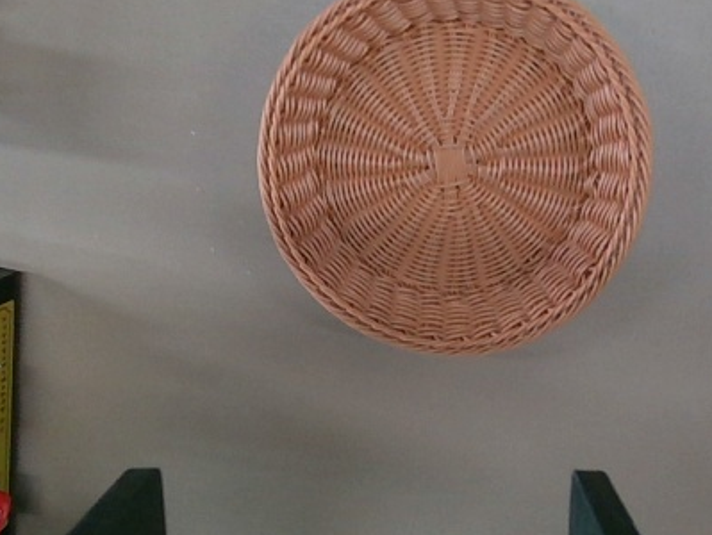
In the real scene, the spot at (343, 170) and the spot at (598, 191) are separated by 204 millimeters, point to point.
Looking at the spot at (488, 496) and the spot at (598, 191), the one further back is the spot at (488, 496).
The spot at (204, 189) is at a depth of 604 millimeters.
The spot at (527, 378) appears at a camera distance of 599 millimeters.
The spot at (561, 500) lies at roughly 621 millimeters from the camera.
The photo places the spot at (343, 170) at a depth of 567 millimeters.
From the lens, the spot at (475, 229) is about 561 millimeters away.
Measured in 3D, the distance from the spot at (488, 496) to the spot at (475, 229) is 254 millimeters.
